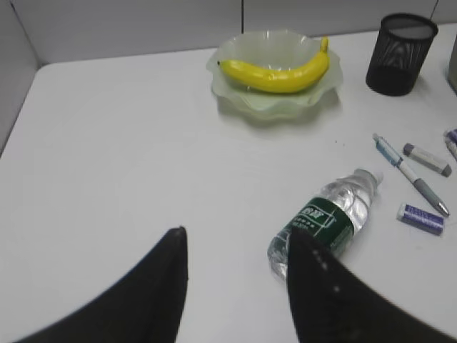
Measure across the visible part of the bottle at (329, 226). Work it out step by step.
Real span ≈ 5.8 cm
Edge pixels: (306, 204), (348, 245)
Apparent span = √((348 − 306)² + (245 − 204)²) = 59 px
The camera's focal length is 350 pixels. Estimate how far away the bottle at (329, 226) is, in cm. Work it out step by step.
Distance = focal length × real span / apparent span = 350 × 5.8 / 59 = 34.4 cm
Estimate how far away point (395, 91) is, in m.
0.570
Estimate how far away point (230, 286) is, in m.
0.367
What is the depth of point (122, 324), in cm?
6.6
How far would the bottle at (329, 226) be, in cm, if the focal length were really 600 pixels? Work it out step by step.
Distance = focal length × real span / apparent span = 600 × 5.8 / 59 = 59.0 cm
